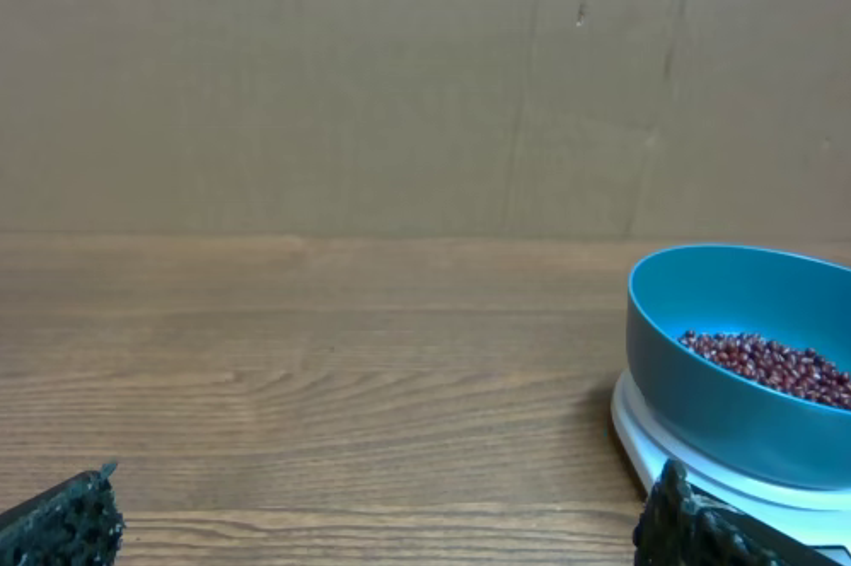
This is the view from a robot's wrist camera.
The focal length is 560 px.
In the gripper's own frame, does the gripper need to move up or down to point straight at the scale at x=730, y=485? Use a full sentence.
In the gripper's own frame, pointing straight at the scale at x=730, y=485 requires the gripper to move down.

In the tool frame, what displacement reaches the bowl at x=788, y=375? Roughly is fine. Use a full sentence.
The fingertips will meet the bowl at x=788, y=375 after a gripper-frame move of 233mm right, 104mm down and 201mm forward.

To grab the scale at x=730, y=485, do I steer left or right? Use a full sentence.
Horizontally, the scale is offset from the gripper to the right.

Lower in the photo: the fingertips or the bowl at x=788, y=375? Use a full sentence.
In the photo, the fingertips appear lower than the bowl at x=788, y=375.

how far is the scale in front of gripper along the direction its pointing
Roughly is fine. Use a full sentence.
The scale lies ahead of the gripper tips, along the gripper axis, by 137mm.

